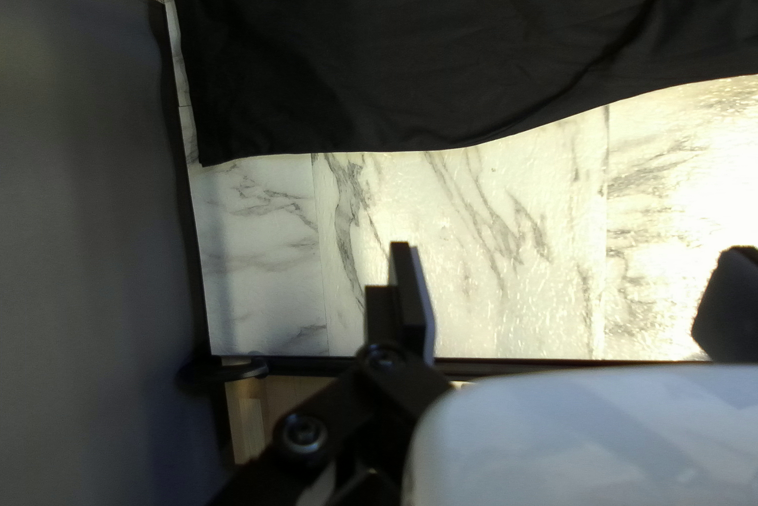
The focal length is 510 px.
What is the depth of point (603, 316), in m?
0.534
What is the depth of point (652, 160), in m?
0.493
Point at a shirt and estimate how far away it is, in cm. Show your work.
Position in the image: (456, 71)
Edge pixels: (189, 82), (690, 82)
Size in pixels = 690 − 189 = 501 px
Actual size ≈ 51.4 cm
Distance from the camera = focal length × actual size ÷ size in pixels = 510 × 51.4 ÷ 501 = 52.3 cm
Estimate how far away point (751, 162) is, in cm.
47.4
